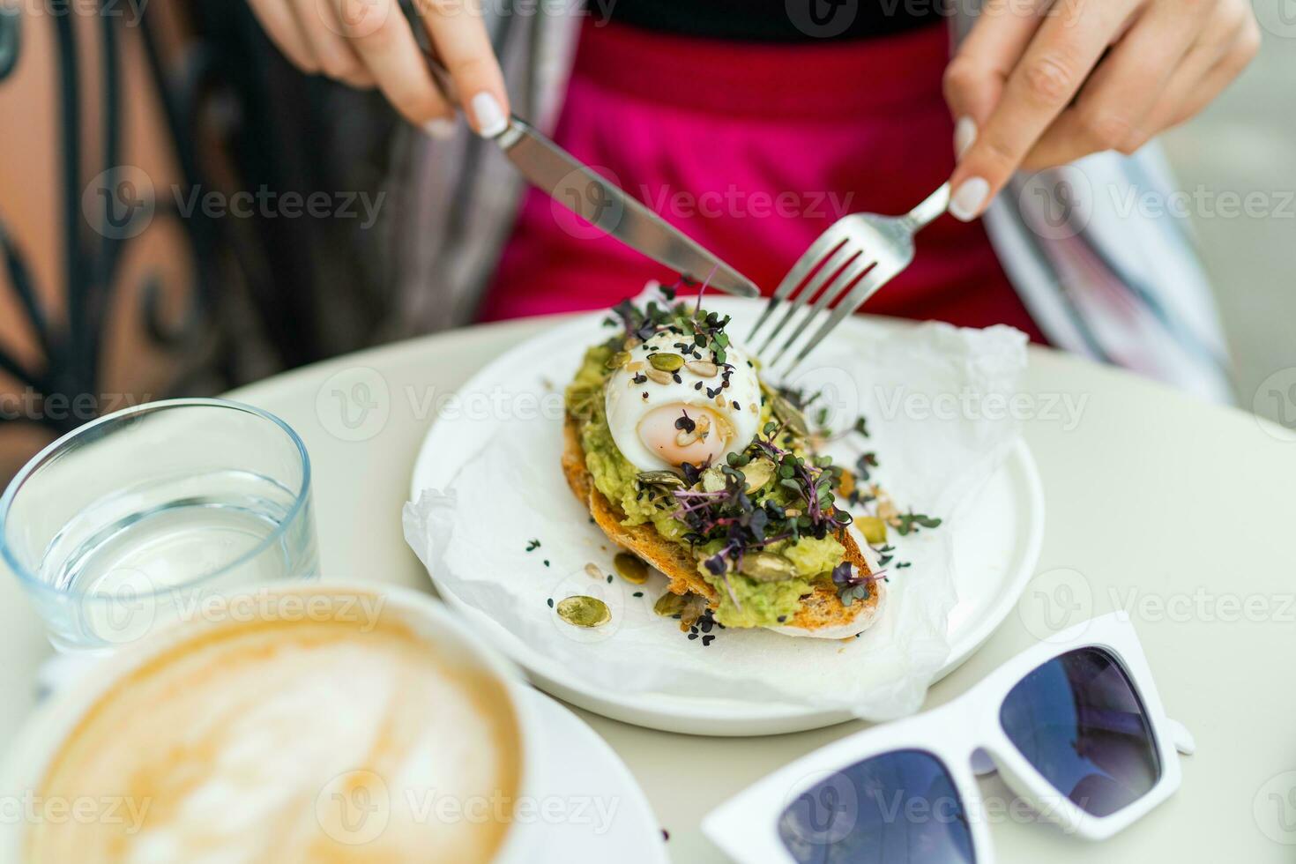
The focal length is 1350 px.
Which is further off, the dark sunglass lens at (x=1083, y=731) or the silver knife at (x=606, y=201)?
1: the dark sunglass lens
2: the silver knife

2

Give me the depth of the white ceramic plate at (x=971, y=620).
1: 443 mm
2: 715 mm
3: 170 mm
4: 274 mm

1

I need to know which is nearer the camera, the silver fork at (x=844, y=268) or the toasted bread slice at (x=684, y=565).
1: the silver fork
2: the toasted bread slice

2

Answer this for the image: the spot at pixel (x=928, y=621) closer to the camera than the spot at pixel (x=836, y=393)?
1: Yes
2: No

1

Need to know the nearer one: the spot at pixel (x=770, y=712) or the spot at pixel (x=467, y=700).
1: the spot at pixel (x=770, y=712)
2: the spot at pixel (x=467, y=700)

2

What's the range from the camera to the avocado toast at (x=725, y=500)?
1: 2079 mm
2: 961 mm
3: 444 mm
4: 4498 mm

3

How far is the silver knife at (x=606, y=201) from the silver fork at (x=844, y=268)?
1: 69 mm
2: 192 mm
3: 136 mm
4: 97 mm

4

